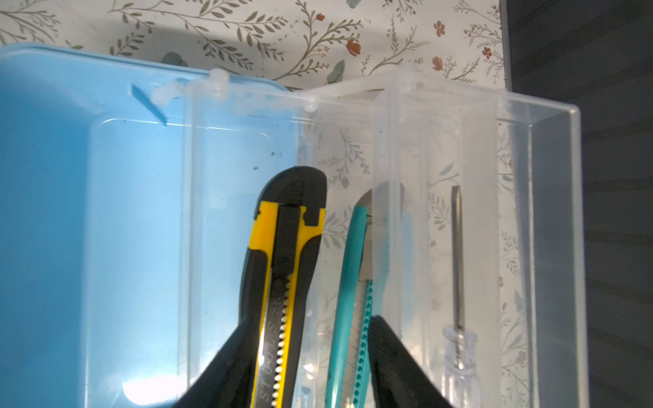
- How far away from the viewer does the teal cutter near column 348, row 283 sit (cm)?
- 13.3 cm
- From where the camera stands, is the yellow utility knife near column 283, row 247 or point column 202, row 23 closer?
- the yellow utility knife near column 283, row 247
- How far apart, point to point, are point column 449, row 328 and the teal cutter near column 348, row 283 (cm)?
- 5.7 cm
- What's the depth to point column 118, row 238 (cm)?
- 17.4 cm
